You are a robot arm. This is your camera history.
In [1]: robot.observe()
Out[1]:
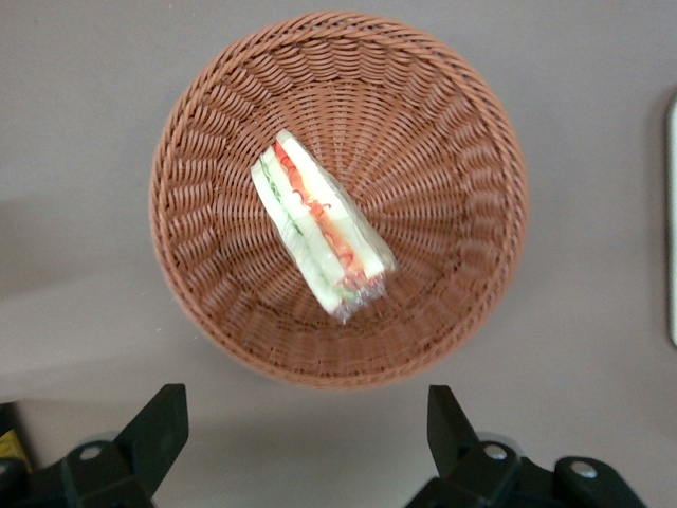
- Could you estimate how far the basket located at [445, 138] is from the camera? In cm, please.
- 34.3cm
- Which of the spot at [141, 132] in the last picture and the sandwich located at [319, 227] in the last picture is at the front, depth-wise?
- the sandwich located at [319, 227] in the last picture
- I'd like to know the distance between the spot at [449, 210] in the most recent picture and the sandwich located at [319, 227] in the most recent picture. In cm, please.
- 14.0cm
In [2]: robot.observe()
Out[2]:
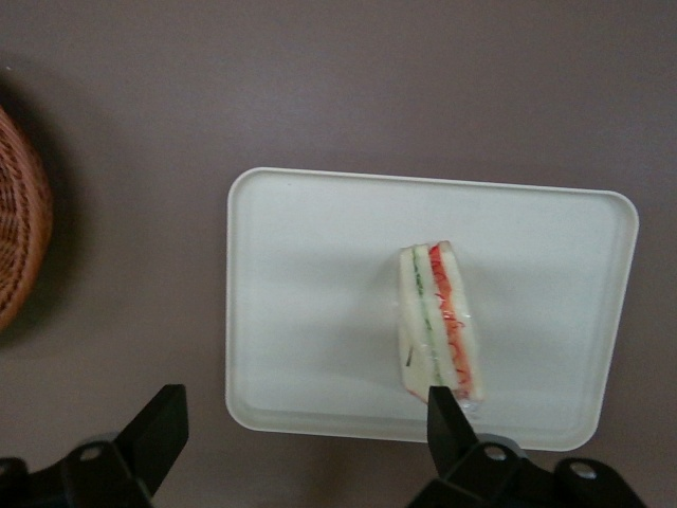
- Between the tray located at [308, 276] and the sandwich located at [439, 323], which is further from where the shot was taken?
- the tray
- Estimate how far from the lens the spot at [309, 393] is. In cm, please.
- 42.4cm
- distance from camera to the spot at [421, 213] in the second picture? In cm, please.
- 38.6cm
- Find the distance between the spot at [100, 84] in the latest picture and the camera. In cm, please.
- 37.2cm
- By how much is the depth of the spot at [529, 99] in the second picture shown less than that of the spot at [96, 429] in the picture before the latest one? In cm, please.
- 6.3cm
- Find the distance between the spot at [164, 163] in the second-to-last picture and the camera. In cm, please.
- 30.5cm
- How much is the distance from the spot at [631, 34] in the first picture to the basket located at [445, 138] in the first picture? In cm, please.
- 17.3cm
